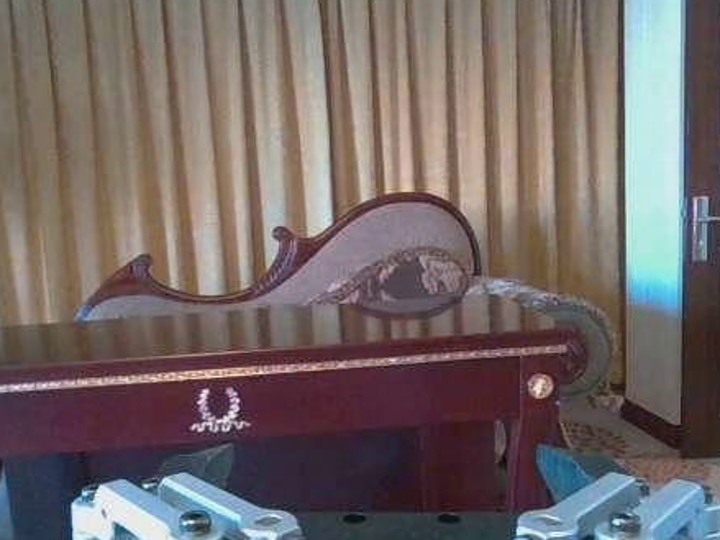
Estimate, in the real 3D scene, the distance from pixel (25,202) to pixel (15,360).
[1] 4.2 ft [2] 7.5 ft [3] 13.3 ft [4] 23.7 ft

2

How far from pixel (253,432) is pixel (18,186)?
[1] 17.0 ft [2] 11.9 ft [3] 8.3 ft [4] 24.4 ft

3

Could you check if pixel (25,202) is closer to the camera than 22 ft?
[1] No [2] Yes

2

